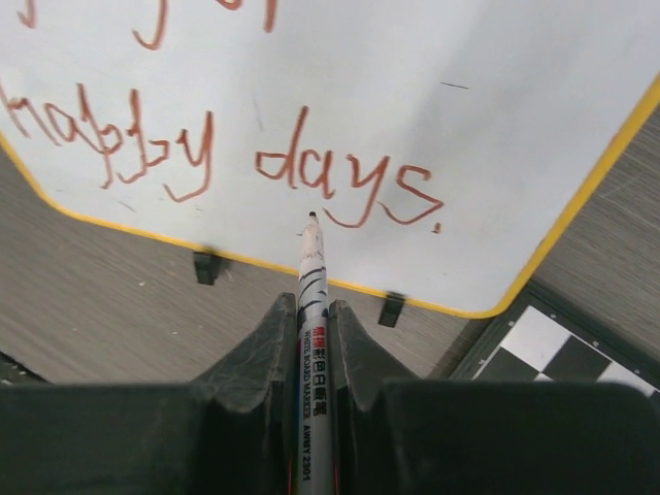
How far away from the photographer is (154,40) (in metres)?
0.199

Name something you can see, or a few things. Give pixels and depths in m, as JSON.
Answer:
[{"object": "white marker", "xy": [312, 299], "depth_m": 0.138}]

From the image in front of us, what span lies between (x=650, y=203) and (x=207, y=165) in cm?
30.3

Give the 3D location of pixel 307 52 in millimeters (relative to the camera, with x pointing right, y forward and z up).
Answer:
(-9, 184, 80)

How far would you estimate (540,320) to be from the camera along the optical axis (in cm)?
31.8

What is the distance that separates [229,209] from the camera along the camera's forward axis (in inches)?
11.28

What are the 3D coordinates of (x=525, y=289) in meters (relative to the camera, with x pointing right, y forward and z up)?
(0.139, 0.318, -0.030)

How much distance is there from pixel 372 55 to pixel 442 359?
24.6 cm

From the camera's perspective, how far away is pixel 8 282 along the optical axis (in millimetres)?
386

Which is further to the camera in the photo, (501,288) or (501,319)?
(501,319)

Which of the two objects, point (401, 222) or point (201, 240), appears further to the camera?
point (201, 240)

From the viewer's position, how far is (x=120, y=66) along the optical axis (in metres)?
0.217

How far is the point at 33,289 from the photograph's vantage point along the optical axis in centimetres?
38.4

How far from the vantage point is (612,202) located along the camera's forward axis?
0.319 m

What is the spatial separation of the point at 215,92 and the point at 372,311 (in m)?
0.203

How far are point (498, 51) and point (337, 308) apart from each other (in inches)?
4.45

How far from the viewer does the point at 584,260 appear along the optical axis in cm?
32.6

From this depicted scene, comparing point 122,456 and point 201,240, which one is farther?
point 201,240
